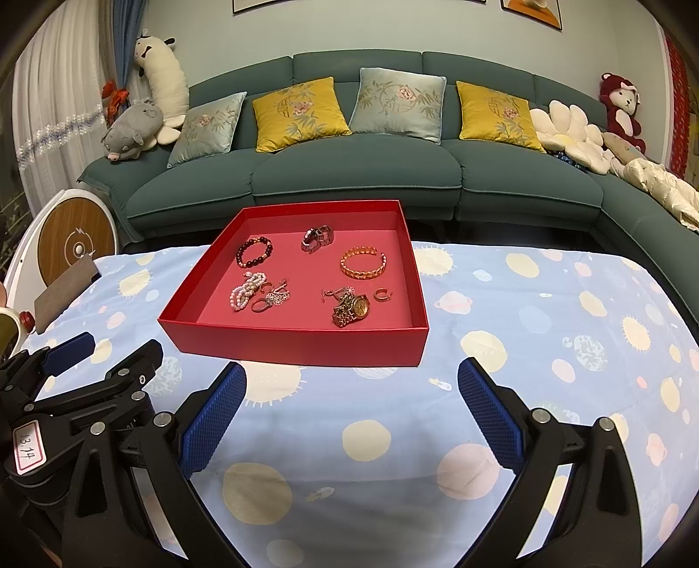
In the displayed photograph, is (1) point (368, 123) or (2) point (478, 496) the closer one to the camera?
(2) point (478, 496)

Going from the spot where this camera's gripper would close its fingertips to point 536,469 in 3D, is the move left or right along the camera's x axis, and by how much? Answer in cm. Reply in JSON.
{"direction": "right", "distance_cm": 4.2}

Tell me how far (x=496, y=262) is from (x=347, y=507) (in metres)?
0.325

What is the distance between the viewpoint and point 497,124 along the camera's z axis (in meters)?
0.918

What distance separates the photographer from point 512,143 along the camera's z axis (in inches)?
36.14

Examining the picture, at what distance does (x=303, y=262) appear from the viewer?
348 mm

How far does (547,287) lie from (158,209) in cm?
124.5

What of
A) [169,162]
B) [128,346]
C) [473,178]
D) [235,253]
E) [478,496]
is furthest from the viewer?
[169,162]

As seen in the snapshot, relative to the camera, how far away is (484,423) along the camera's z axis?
7.6cm

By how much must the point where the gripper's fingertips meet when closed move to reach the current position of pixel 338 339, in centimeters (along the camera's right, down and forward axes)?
(-1.0, 0.5, 6.8)

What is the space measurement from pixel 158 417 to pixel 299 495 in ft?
0.431

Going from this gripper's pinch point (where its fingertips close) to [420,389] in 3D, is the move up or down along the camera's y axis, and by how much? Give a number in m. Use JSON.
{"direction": "down", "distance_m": 0.049}

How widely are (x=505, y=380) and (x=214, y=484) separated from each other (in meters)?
0.251

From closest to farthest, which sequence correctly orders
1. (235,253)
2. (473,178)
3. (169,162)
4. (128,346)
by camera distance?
(128,346) → (235,253) → (473,178) → (169,162)

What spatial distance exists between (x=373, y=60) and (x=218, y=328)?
1.506 metres

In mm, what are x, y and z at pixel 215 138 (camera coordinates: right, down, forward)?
(-646, -697, 1042)

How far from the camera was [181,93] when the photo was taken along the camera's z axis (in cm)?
114.8

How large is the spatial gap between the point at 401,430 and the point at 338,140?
1053 millimetres

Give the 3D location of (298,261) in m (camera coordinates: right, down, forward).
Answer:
(-0.068, -0.029, 0.351)

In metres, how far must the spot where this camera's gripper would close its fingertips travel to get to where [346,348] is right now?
0.076

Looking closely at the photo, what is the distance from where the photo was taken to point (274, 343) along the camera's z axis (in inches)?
8.11

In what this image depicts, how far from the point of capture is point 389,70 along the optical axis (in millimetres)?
982

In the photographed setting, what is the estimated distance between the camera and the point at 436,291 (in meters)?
0.288

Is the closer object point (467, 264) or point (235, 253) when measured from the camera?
point (467, 264)

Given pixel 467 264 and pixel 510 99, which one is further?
pixel 510 99

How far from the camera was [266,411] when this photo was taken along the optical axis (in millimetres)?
191

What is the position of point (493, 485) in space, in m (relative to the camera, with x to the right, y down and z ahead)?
(0.101, 0.142, 0.129)
